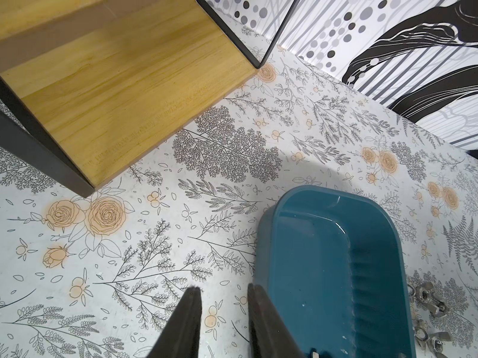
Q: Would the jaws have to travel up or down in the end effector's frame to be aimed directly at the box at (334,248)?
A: Down.
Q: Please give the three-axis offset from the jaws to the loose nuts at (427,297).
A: 30.5 centimeters to the right, 19.1 centimeters down, 12.9 centimeters forward.
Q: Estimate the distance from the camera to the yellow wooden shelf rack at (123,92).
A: 24.6 centimeters.
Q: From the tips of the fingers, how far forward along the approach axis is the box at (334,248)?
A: 14.4 centimeters.
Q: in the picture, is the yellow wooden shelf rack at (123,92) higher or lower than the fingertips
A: Higher.
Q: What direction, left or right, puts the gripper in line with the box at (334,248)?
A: Right.
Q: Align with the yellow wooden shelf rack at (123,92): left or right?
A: Left.
